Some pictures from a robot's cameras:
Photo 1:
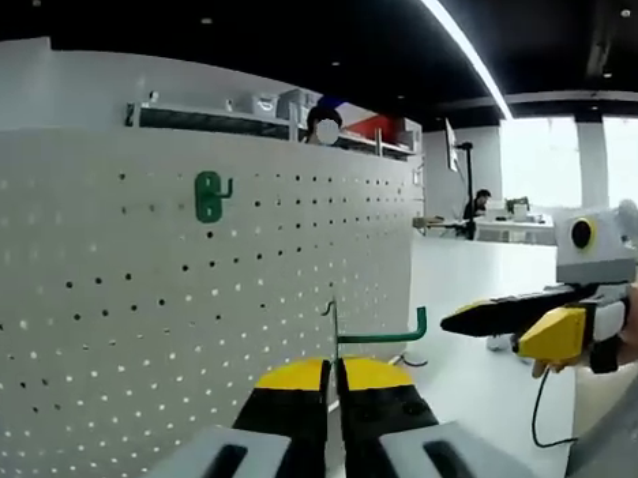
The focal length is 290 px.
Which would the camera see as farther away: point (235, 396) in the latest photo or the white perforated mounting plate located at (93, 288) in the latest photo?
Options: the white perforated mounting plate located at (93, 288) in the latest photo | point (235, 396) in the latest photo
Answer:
point (235, 396) in the latest photo
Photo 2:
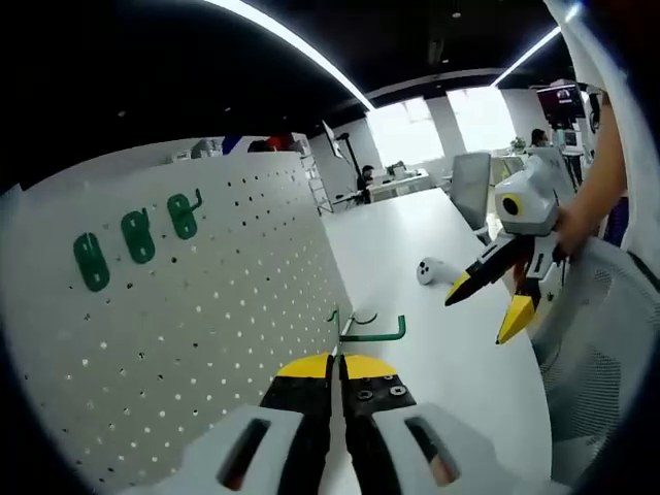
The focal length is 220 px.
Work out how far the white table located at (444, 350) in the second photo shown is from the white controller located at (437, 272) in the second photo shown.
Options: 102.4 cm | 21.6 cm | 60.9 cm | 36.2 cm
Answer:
21.6 cm
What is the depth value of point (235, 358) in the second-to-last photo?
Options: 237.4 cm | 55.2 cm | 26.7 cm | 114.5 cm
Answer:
26.7 cm
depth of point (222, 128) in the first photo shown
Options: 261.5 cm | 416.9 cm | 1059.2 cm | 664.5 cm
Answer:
261.5 cm
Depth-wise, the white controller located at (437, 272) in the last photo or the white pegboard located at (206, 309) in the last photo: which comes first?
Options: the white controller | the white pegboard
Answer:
the white pegboard
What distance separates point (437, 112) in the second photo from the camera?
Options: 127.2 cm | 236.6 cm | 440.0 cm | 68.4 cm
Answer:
440.0 cm
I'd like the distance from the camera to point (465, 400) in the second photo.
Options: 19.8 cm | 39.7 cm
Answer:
19.8 cm
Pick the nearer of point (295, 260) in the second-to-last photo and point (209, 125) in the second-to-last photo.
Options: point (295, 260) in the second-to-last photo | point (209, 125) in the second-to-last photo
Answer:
point (295, 260) in the second-to-last photo
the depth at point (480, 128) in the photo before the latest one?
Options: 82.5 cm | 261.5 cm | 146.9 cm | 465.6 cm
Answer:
465.6 cm
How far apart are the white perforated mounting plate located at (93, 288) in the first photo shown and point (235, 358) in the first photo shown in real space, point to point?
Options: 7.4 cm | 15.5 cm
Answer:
15.5 cm
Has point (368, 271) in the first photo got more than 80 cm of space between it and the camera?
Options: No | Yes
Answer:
No
